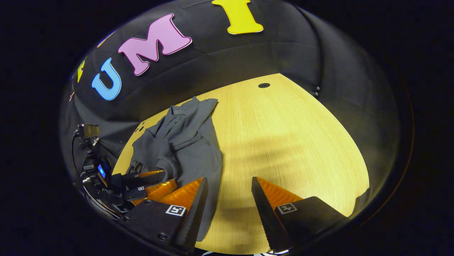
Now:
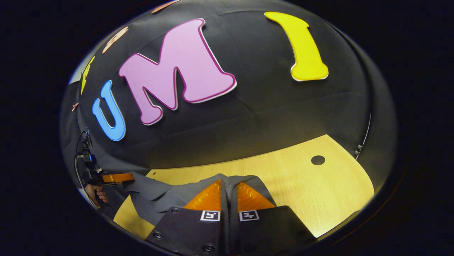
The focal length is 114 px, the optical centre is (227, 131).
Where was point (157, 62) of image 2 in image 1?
[145, 39]
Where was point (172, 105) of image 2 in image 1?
[155, 58]
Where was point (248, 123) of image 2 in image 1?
[204, 62]
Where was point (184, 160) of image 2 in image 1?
[166, 101]
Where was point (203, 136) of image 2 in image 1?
[176, 75]
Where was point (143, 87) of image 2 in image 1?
[136, 53]
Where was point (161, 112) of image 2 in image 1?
[148, 64]
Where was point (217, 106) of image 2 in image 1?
[183, 54]
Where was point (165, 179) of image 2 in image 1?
[153, 122]
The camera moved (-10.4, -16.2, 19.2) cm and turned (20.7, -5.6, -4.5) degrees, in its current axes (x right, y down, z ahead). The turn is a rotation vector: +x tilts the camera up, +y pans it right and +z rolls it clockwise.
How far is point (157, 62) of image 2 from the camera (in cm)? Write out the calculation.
Match in image 1: (145, 39)
Lens distortion: too large to triangulate
Estimated depth ≈ 22.3 cm
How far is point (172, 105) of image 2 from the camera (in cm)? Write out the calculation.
Match in image 1: (155, 58)
Lens distortion: too large to triangulate
Estimated depth ≈ 30.8 cm
